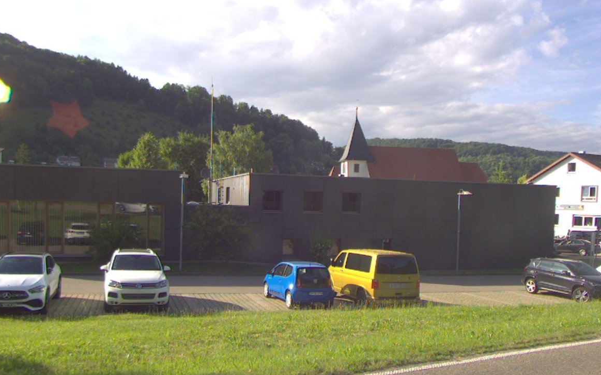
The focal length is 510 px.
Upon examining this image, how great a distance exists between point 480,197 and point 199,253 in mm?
19109

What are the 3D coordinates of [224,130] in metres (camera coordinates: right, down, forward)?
(-10.69, -7.57, 71.11)

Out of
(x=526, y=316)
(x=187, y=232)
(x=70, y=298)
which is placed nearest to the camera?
(x=526, y=316)

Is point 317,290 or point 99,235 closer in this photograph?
point 317,290

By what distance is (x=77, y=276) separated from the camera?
21.6 meters

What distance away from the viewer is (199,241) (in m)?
26.0

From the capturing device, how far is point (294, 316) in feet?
33.7

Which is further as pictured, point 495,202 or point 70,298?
point 495,202

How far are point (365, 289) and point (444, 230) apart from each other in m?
18.3

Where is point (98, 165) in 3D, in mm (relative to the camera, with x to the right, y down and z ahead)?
(-10760, -1122, 26730)

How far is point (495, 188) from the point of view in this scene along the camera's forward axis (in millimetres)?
35305

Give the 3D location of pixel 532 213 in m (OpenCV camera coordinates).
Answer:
(16.13, 1.83, 36.32)

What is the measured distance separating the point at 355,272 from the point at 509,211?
71.8ft

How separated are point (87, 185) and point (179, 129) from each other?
51.1 meters

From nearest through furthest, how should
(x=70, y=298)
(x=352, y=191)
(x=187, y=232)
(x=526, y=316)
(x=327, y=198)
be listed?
(x=526, y=316)
(x=70, y=298)
(x=187, y=232)
(x=327, y=198)
(x=352, y=191)

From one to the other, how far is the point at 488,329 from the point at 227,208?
20753 mm

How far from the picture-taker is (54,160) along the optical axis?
26.0m

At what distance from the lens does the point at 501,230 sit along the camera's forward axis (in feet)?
116

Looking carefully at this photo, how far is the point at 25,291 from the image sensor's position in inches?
536

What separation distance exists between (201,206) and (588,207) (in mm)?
47630

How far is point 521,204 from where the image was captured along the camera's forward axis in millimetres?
35885

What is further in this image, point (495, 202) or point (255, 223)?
point (495, 202)

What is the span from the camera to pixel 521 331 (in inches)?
299
